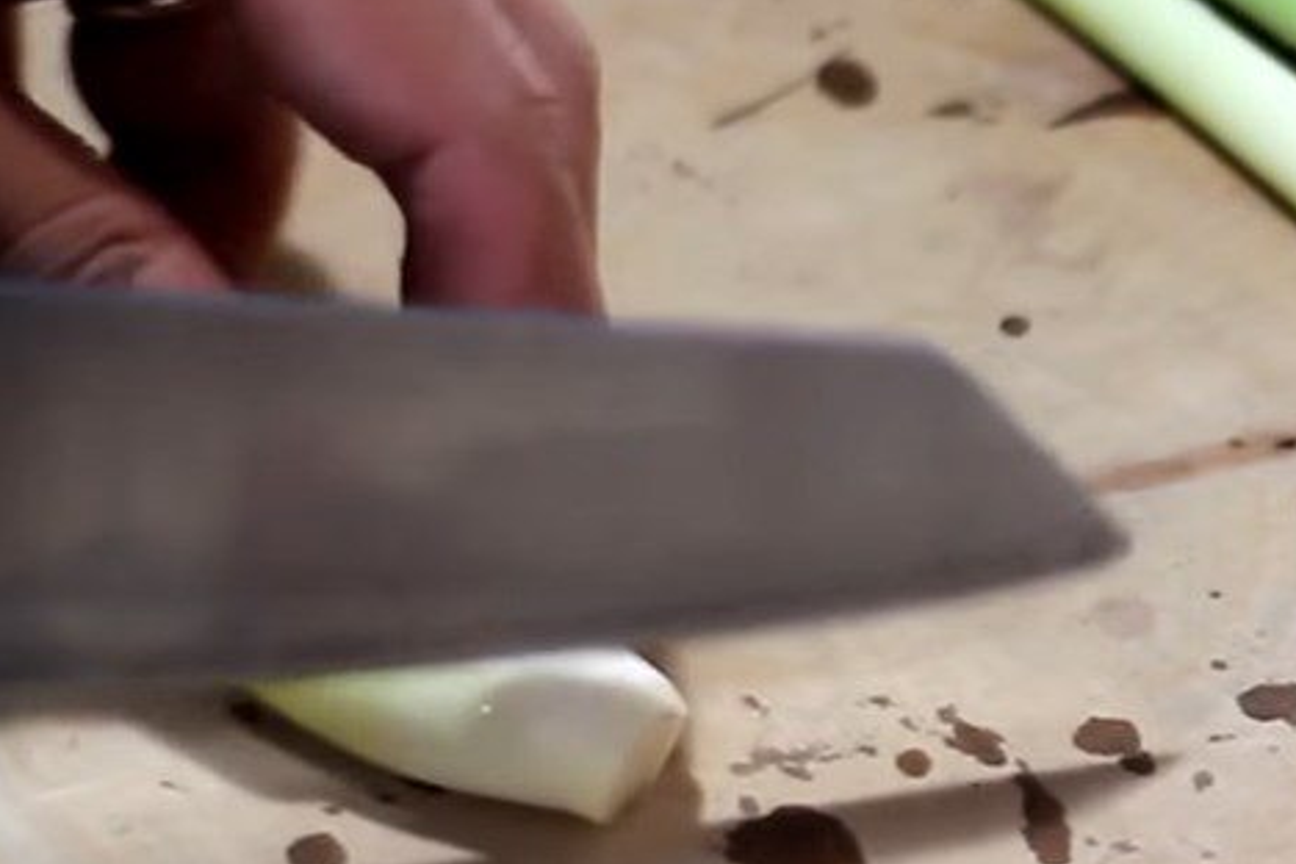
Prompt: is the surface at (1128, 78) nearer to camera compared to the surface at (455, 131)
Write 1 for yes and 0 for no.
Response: 0

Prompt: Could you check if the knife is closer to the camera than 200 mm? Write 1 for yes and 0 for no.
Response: 0

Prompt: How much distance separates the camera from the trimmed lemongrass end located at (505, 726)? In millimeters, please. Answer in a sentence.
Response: The depth of the trimmed lemongrass end located at (505, 726) is 525 mm.

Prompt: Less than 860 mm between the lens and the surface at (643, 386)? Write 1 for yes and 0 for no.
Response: 1

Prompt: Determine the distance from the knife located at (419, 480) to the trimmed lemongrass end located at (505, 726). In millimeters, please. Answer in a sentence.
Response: The actual distance between the knife located at (419, 480) and the trimmed lemongrass end located at (505, 726) is close to 46 mm.

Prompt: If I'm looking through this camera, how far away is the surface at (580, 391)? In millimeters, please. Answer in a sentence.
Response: The camera sees the surface at (580, 391) at a depth of 494 mm.

